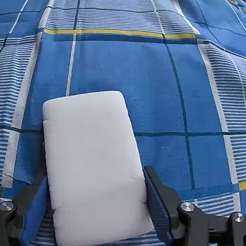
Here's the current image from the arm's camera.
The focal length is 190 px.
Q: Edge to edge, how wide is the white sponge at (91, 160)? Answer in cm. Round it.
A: My estimate is 6 centimetres.
